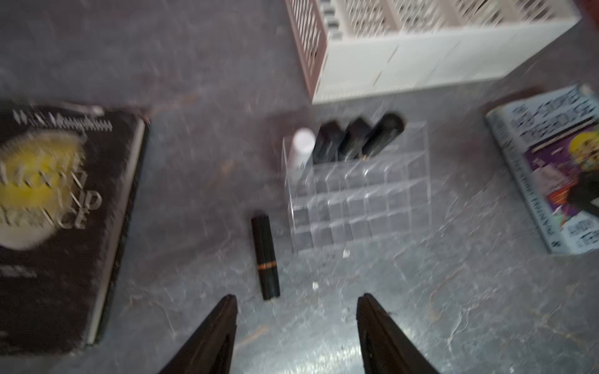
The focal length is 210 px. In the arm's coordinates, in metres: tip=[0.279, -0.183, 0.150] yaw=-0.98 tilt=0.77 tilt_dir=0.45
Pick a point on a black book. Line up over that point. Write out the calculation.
Black book: at (71, 148)
Spot straight below the gripper: (280, 274)
Error right in the picture ≈ -0.216 m
Error up in the picture ≈ 0.117 m
Picture right, in the arm's axes = (cos(yaw), sin(yaw)) = (cos(-0.98), sin(-0.98)) = (0.557, -0.830)
Picture up, in the arm's axes = (-sin(yaw), cos(yaw)) = (0.830, 0.557)
Move = error right × picture right + error up × picture up = -0.216 × (0.557, -0.830) + 0.117 × (0.830, 0.557) = (-0.023, 0.244) m
Goal = tip + move = (0.279, -0.183) + (-0.023, 0.244) = (0.256, 0.061) m
Distance to move = √((-0.023)² + 0.244²) = 0.245 m
Lined up already (within 0.02 m)? 0.245 ≥ 0.02, so no
